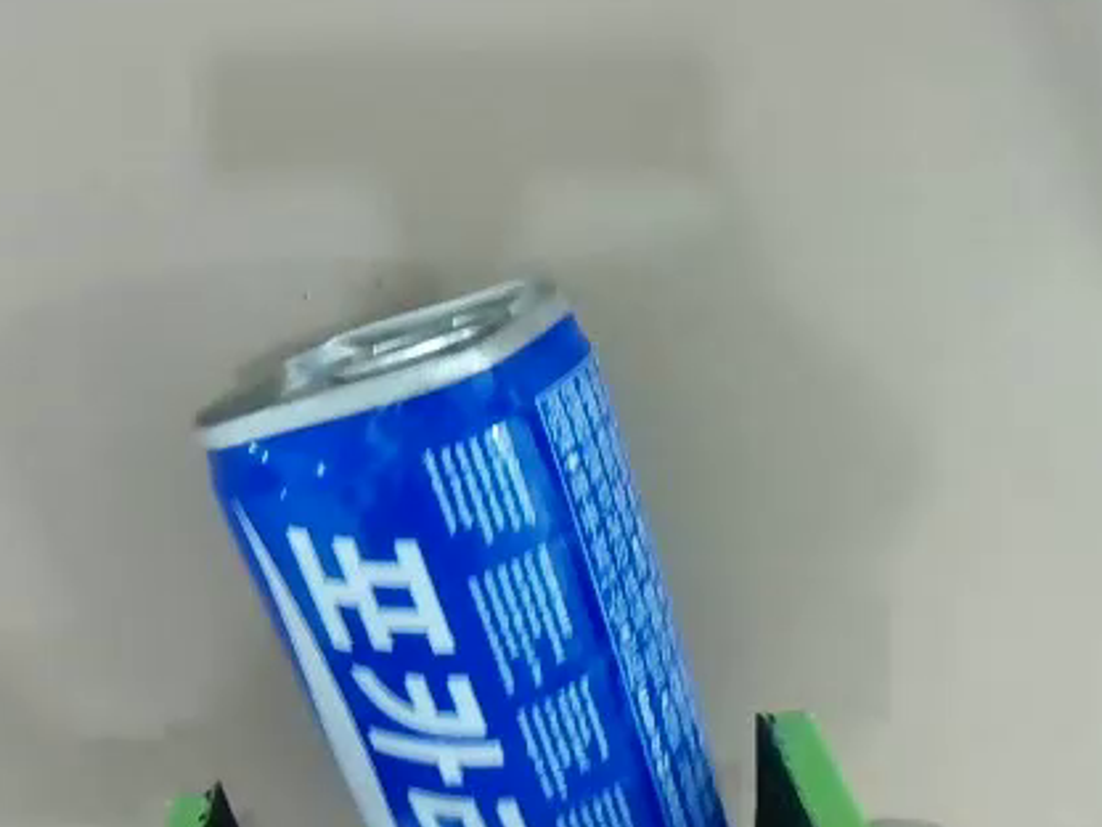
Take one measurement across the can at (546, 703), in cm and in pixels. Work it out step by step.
True size ≈ 4.6 cm
Edge pixels: (341, 772), (683, 658)
Size in pixels = √((683 - 341)² + (772 - 658)²) = 360 px
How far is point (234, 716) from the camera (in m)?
0.160
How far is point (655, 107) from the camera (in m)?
0.139
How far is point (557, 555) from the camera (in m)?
0.106
